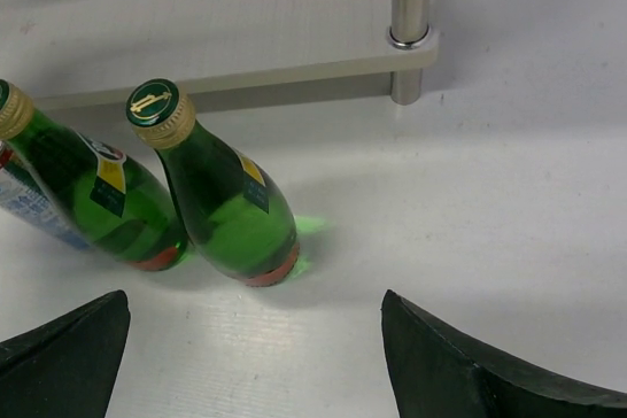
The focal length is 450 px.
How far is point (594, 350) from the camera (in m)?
0.282
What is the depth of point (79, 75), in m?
0.390
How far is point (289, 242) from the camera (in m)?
0.307
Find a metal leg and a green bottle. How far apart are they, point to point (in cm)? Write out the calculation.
Metal leg: pixel (413, 18), depth ≈ 29.9 cm
Green bottle: pixel (100, 188), depth ≈ 27.2 cm
Difference in the image plane ≈ 23.0 cm
Depth difference = 29.9 − 27.2 = 2.7 cm
Straight-line distance = √(difference in the image plane² + depth difference²) = √(23.0² + 2.7²) = 23.2 cm
